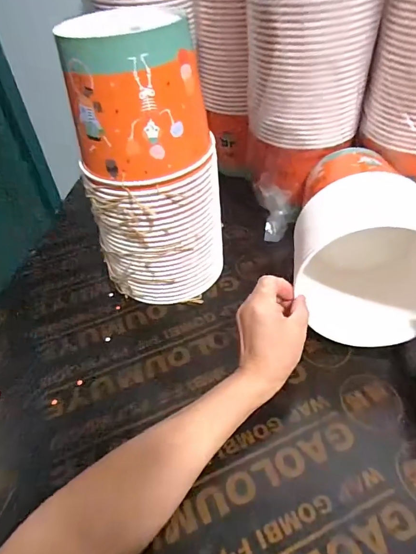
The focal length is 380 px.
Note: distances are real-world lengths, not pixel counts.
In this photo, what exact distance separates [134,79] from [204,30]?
0.362m

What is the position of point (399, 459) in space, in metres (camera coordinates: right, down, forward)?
(0.186, 0.178, 0.375)

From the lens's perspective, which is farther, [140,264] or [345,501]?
[140,264]

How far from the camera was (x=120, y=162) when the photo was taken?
0.397m

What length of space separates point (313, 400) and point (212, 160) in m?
0.304

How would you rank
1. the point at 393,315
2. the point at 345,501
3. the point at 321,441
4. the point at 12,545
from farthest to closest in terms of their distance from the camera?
the point at 393,315 → the point at 321,441 → the point at 345,501 → the point at 12,545

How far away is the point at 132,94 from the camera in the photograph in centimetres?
35.8

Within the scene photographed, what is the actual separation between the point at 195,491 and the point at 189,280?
10.26 inches

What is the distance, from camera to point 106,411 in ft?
1.424

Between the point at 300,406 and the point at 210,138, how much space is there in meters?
0.326

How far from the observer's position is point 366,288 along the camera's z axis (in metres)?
0.577

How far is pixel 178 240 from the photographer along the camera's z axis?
1.540 ft

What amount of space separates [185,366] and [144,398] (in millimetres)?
60

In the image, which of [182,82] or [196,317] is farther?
[196,317]

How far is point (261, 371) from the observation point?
14.84 inches

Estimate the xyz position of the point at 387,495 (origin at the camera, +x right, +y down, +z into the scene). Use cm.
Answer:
(16.3, 19.9, 35.2)

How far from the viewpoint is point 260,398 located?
1.223 feet

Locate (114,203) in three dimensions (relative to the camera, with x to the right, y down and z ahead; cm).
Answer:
(-10.6, -8.4, 43.4)

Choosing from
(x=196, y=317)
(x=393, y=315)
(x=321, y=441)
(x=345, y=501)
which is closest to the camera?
(x=345, y=501)

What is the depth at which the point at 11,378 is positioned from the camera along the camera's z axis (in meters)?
0.468

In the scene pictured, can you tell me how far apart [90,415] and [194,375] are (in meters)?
0.124

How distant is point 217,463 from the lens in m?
0.382

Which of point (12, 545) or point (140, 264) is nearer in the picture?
point (12, 545)
